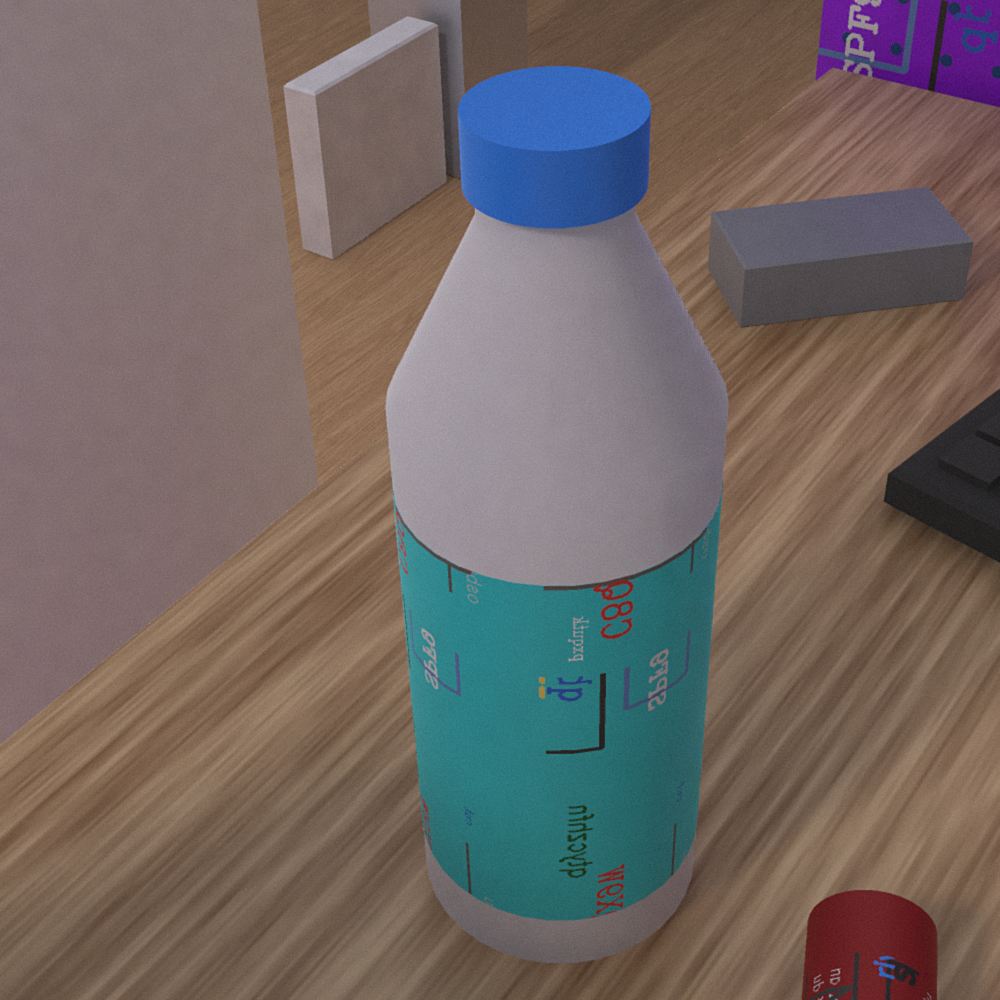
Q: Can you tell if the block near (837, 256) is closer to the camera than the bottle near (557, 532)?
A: No
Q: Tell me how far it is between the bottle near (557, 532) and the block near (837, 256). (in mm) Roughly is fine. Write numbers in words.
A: Two hundred eighty-four millimetres
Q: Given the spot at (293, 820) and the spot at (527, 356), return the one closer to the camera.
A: The spot at (527, 356)
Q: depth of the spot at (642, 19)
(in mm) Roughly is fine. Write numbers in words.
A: Two thousand eight hundred forty-five millimetres
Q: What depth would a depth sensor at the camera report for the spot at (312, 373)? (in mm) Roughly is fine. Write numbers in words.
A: Two thousand six millimetres
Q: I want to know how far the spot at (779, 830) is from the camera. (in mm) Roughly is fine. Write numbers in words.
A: Three hundred sixty-four millimetres
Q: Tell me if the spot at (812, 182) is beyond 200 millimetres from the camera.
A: Yes
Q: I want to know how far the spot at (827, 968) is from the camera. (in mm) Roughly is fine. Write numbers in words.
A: Three hundred nine millimetres
